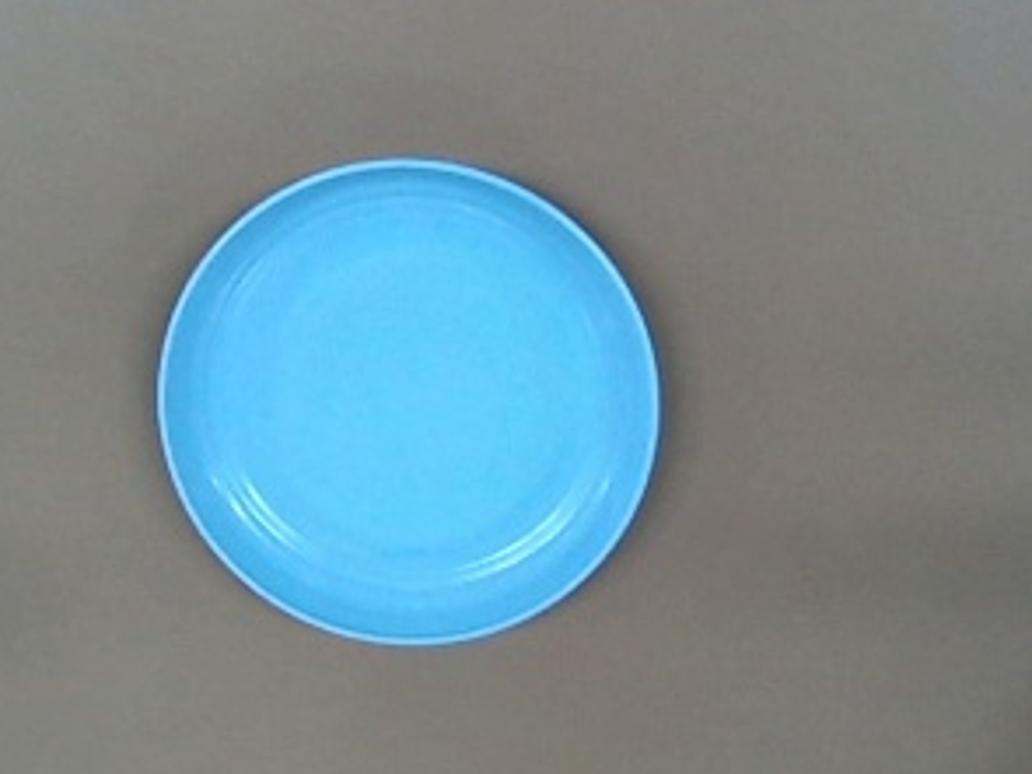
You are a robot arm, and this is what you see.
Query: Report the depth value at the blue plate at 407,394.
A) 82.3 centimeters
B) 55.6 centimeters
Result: B) 55.6 centimeters
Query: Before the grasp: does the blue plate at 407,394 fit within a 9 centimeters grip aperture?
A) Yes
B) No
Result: B) No
